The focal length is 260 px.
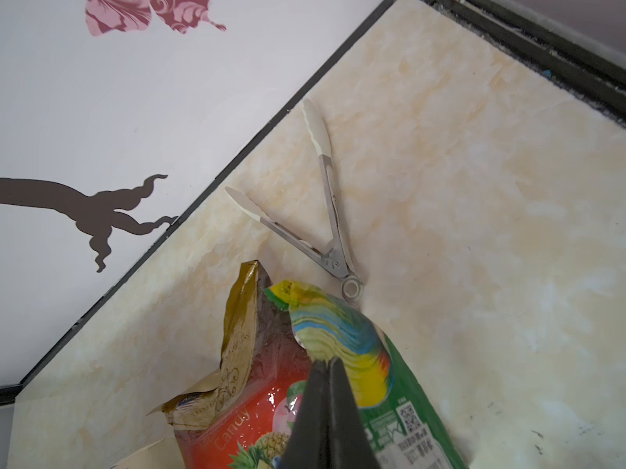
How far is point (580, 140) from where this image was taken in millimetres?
197

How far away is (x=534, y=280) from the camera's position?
0.195 metres

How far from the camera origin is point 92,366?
1.697ft

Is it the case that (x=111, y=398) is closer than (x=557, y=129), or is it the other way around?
(x=557, y=129)

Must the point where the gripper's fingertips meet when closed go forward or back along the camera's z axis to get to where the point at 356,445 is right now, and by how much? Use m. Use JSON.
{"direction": "back", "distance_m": 0.036}

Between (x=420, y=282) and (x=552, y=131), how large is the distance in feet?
0.536

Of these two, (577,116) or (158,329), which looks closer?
(577,116)

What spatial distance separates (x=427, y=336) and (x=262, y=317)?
0.496 feet

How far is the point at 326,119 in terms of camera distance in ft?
1.133

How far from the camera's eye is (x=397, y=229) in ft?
0.861

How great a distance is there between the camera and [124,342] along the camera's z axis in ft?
1.573

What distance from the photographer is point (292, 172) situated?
0.357m

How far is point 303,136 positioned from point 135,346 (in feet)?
1.377

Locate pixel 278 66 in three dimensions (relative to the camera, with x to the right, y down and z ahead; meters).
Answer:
(-0.050, -0.235, 0.385)

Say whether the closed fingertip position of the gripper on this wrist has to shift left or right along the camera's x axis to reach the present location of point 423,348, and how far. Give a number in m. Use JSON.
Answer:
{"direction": "right", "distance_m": 0.092}

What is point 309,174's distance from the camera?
13.39 inches

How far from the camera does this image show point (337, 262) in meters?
0.271

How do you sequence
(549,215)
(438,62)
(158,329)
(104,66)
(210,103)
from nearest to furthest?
(549,215) < (438,62) < (104,66) < (210,103) < (158,329)

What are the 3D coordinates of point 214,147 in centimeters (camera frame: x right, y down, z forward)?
(-16.3, -13.7, 44.2)

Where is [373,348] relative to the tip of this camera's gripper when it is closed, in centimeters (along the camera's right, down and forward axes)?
(2.3, 0.1, 2.1)

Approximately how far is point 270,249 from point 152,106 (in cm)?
24.9

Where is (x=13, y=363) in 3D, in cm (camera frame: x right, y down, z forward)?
(-67.0, 27.1, 64.1)

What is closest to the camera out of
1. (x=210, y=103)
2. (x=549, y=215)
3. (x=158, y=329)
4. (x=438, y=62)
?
(x=549, y=215)

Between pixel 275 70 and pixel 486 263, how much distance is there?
1.202 ft

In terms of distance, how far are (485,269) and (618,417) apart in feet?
0.351

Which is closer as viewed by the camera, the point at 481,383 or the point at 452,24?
the point at 481,383

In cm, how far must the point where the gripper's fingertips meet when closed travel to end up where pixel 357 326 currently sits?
2.8
